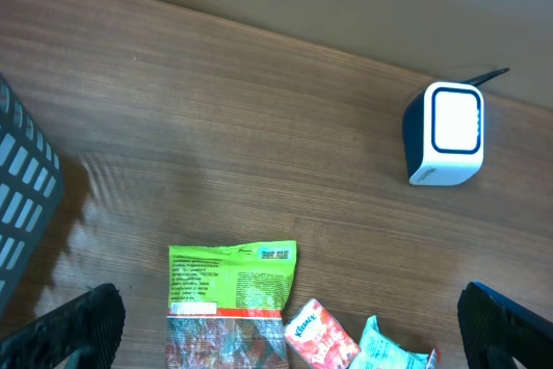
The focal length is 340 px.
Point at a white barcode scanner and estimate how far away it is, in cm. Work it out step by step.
Position in the image: (443, 117)
Edges: (406, 111), (484, 133)
Span in pixels = √((484 - 406)² + (133 - 111)²) = 81 px
Actual span ≈ 10.4 cm
Distance from the camera = focal length × actual span / span in pixels = 340 × 10.4 / 81 = 43.7 cm
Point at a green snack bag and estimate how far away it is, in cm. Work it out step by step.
Position in the image: (231, 281)
Edges: (168, 305), (284, 305)
Span in pixels = 284 - 168 = 116 px
Actual span ≈ 12.1 cm
Distance from the camera = focal length × actual span / span in pixels = 340 × 12.1 / 116 = 35.5 cm
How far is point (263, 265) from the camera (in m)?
0.38
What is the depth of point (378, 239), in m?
0.44
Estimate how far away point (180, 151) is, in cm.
43.1
